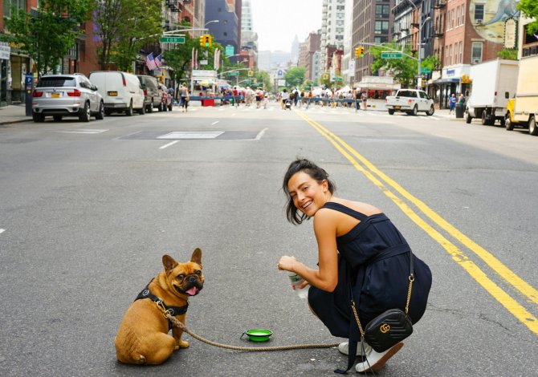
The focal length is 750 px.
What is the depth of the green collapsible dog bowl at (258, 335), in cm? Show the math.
Opposite edges: (241, 335), (271, 335)
Actual span ≈ 18.5 cm
Span in the image = 271 - 241 = 30 px
Depth = focal length * actual span / span in the image = 750 * 18.5 / 30 = 462.5 cm
